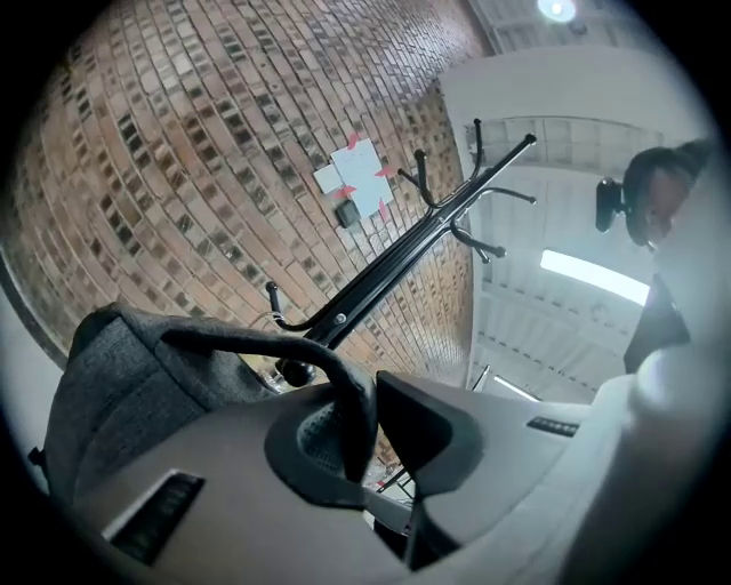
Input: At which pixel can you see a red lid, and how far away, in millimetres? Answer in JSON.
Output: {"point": null, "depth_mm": null}
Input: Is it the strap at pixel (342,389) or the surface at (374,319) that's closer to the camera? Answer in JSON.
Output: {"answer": "strap at pixel (342,389)"}
